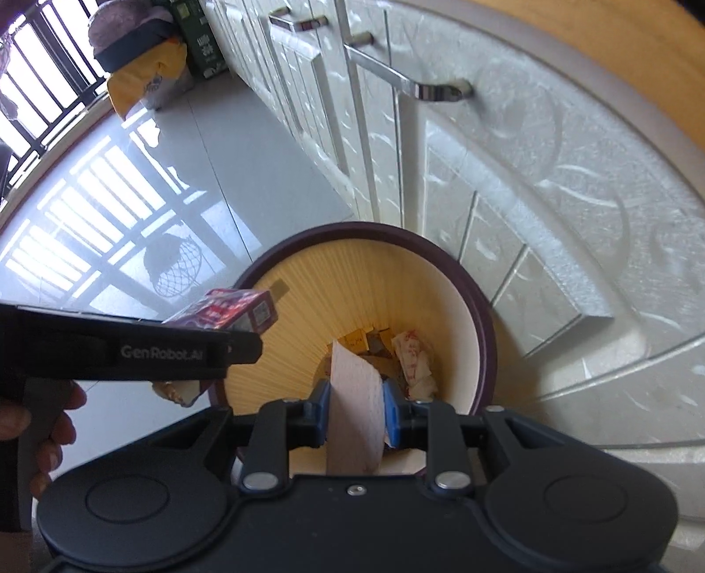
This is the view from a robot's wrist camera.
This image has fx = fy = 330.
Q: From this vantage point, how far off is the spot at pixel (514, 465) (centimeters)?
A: Approximately 5.7 cm.
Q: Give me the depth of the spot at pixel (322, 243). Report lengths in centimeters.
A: I'd estimate 31.0 cm.
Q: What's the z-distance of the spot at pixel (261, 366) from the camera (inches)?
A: About 13.7 in from the camera.
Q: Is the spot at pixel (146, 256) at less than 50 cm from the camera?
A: no
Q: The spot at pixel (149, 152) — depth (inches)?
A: About 34.4 in.
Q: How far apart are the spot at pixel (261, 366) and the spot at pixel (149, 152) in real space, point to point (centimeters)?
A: About 101.2 cm.
